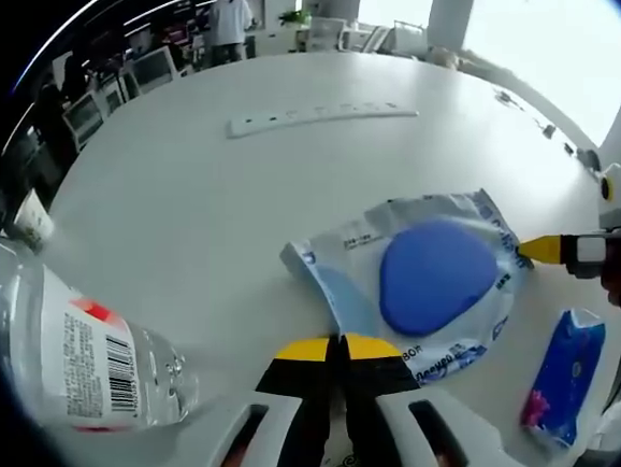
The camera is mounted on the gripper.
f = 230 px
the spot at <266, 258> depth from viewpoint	16.2 centimetres
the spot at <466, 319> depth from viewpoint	12.4 centimetres
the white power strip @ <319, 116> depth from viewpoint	29.0 centimetres
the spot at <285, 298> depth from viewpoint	14.4 centimetres
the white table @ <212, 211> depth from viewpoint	18.9 centimetres
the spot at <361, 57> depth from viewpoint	61.7 centimetres
